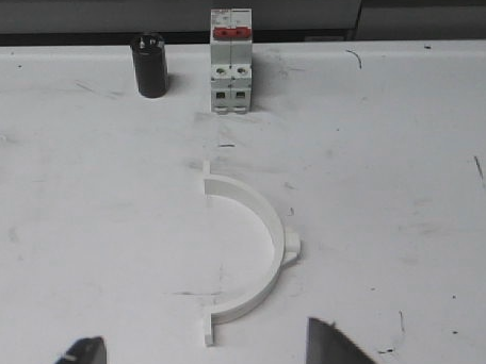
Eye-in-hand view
is the breaker thinner than 5 cm across
yes
For this image, determine the depth of the breaker. Measure in centimeters.
~44.1 cm
How long would the breaker be if I held it up to a ruler in centimeters?
~8.5 cm
